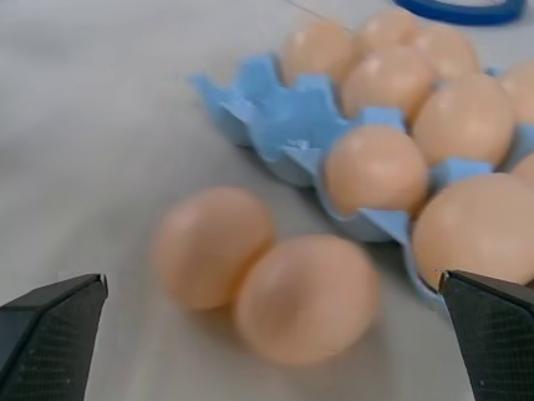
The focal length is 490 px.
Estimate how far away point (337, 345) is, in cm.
14.6
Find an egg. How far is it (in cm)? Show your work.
Pixel: (309, 298)
Endpoints: (237, 300), (377, 300)
Apparent size = 377 - 237 = 140 px
True size ~ 4.4 cm
Distance = focal length * true size / apparent size = 490 * 4.4 / 140 = 15.4 cm
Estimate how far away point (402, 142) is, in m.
0.18
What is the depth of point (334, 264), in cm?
14.9
